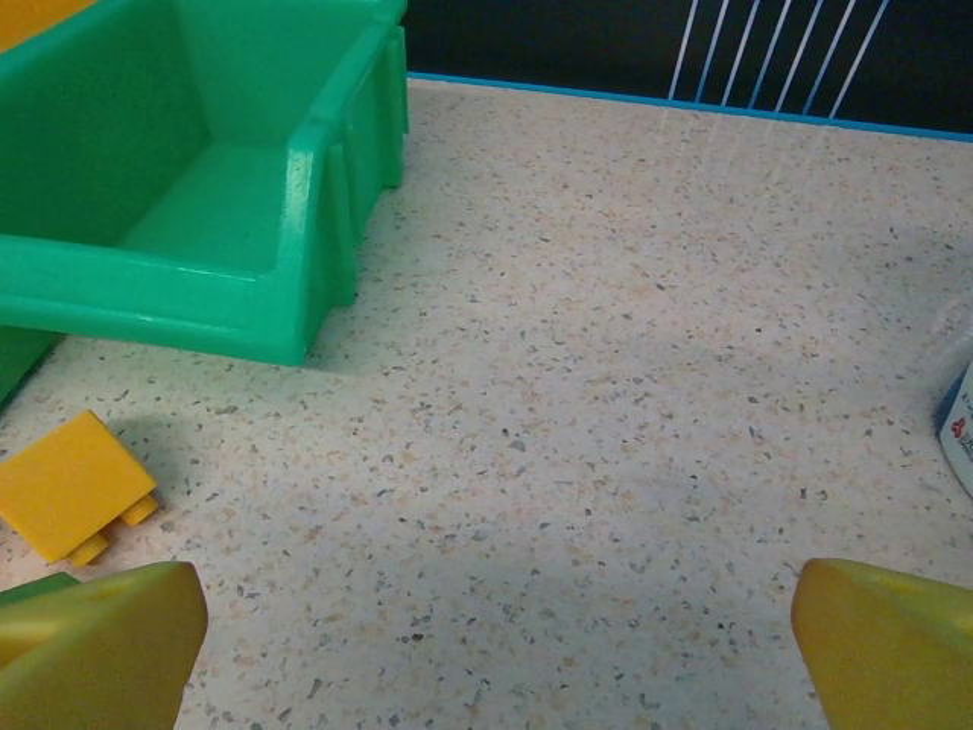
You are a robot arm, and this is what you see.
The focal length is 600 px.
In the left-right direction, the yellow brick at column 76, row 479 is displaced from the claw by 115 mm left.
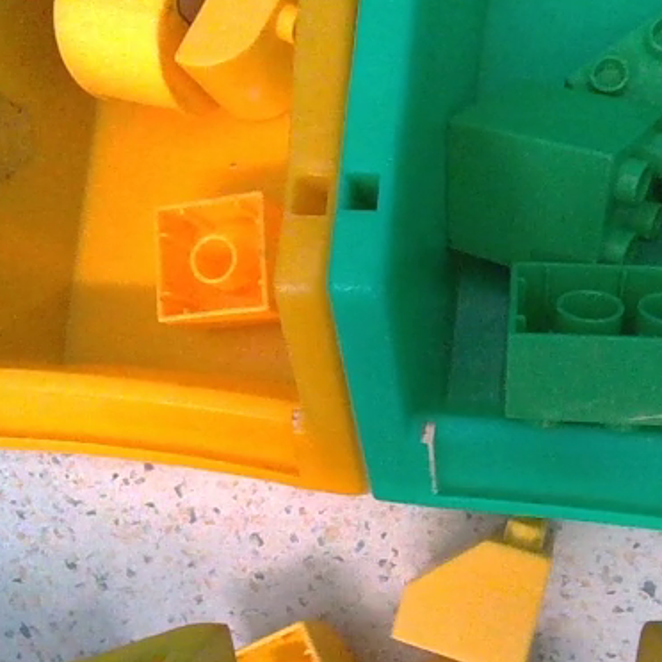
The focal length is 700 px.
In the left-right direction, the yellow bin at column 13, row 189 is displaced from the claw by 115 mm left.
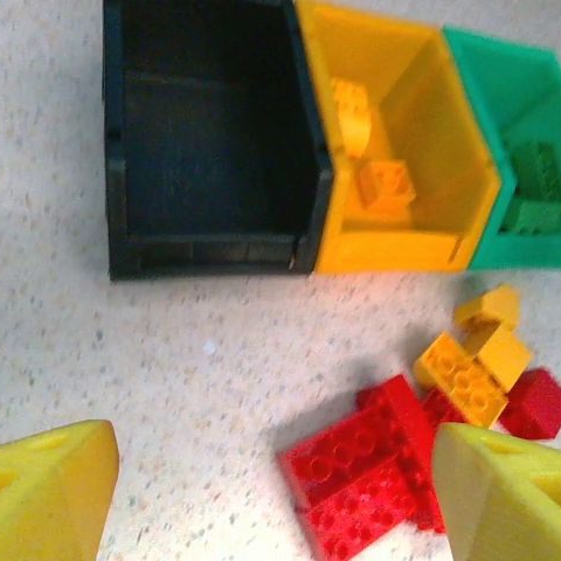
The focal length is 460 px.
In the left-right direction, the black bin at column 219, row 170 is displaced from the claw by 40 mm left.
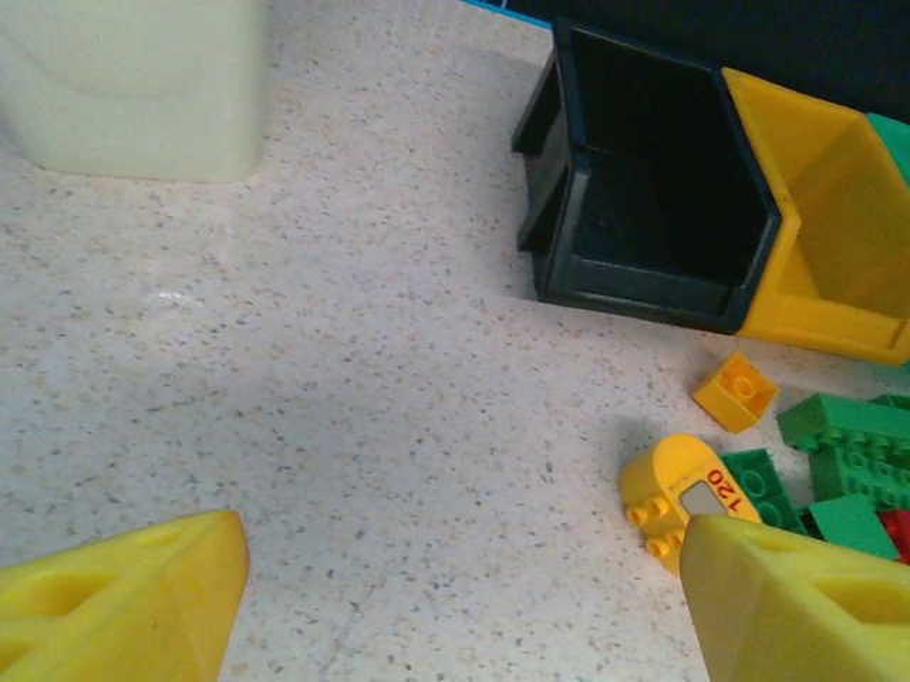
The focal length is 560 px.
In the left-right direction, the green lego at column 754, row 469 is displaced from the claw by 147 mm right.
